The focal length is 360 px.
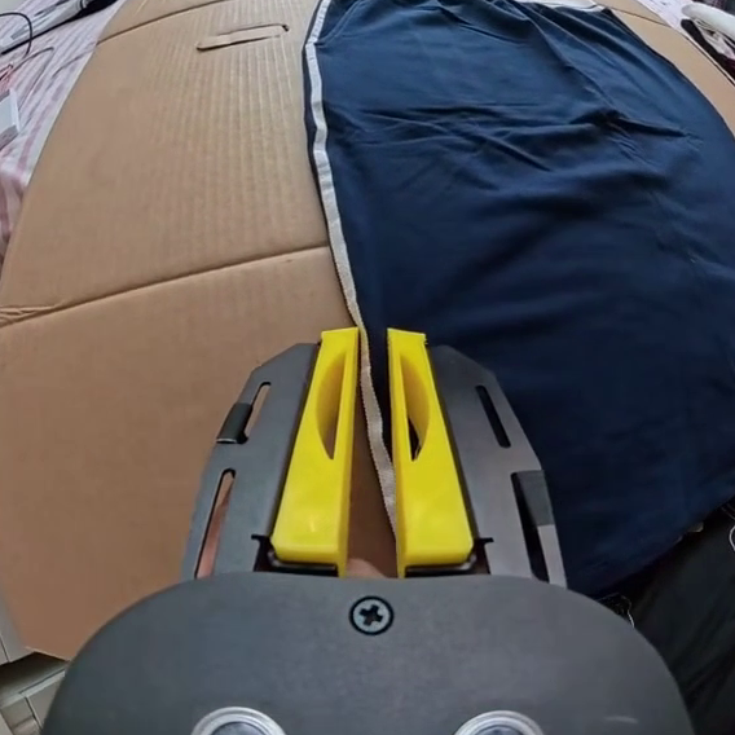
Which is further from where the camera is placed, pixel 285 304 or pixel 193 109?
pixel 193 109

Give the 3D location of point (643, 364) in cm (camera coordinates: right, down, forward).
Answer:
(24.2, 0.2, 26.7)

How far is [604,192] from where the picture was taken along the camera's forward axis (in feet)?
1.00

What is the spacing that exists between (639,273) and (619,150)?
0.17 m

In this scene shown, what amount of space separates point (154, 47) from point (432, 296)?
640mm

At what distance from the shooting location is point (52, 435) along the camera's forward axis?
241mm

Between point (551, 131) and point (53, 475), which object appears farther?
point (551, 131)

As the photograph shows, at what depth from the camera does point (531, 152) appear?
31.5 centimetres

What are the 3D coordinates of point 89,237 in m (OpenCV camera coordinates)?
(-0.283, -0.126, 0.289)

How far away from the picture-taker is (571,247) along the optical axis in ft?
0.95

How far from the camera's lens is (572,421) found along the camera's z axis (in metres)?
0.26

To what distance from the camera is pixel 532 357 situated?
0.27m

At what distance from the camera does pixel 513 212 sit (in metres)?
0.29

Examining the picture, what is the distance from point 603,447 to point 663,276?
19.0cm

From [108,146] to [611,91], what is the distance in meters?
0.70

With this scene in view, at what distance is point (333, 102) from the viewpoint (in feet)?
1.05

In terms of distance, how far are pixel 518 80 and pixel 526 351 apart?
36.6 cm

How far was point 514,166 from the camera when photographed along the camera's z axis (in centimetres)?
30.9

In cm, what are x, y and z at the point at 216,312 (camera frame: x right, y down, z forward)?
(-11.9, -4.2, 27.0)

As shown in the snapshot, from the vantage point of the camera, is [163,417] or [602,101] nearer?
[163,417]

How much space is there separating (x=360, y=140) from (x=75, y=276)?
0.31 m
